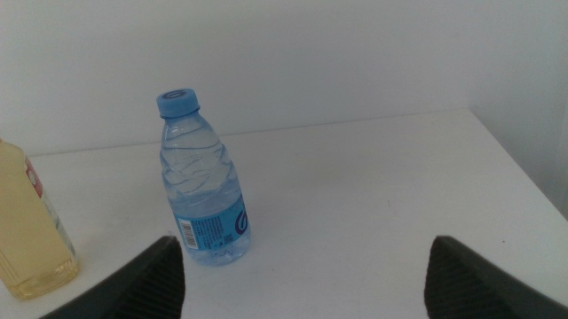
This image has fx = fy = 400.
### Can I get the width of the bottle located at column 200, row 178? Tell me briefly.
Something like 6.1 centimetres.

